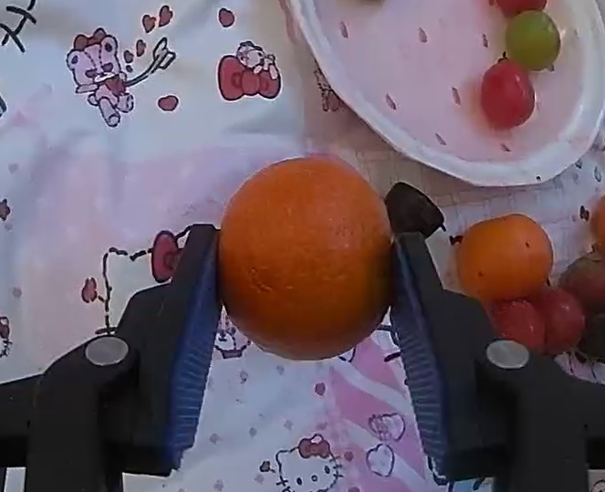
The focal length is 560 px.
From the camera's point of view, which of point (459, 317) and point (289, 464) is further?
point (289, 464)

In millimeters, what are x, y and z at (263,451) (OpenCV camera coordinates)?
(-15, 81, 210)

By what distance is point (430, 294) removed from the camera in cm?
9.9

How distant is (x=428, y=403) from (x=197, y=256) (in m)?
0.052

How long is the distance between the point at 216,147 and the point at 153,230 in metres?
0.043

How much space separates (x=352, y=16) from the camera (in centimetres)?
25.8

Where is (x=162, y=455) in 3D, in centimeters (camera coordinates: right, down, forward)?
(-1.8, 2.9, 7.2)

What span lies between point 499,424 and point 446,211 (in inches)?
7.61

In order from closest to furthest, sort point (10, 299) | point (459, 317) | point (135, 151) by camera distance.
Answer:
point (459, 317) → point (10, 299) → point (135, 151)

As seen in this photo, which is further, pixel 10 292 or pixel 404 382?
pixel 404 382

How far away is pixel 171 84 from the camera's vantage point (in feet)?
0.742

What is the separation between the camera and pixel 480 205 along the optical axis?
26.3cm

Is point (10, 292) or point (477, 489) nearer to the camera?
point (10, 292)

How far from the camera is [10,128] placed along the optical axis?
0.197 m

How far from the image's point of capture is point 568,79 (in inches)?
11.26

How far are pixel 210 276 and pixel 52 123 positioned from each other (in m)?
0.135

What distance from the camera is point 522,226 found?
23.3 cm

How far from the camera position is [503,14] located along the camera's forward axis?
0.957ft

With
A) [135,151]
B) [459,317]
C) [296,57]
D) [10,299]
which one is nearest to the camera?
[459,317]

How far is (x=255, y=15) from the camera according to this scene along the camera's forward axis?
240mm

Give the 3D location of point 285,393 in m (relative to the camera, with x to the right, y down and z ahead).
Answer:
(-0.007, 0.060, 0.222)

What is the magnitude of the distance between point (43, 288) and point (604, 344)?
0.236 metres

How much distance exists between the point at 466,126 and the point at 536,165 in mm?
41
